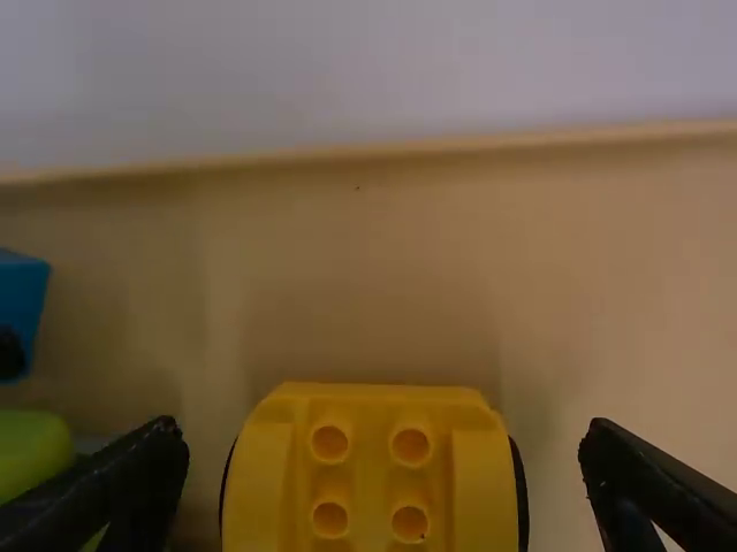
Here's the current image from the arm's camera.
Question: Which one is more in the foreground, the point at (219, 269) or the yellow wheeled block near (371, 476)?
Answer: the yellow wheeled block near (371, 476)

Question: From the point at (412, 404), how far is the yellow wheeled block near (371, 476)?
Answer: 17 millimeters

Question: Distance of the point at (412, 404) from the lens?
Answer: 91 millimeters

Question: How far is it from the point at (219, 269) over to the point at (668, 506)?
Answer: 102 millimeters

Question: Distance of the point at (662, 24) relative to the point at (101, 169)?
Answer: 137 millimeters

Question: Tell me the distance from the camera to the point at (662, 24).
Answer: 100 millimeters

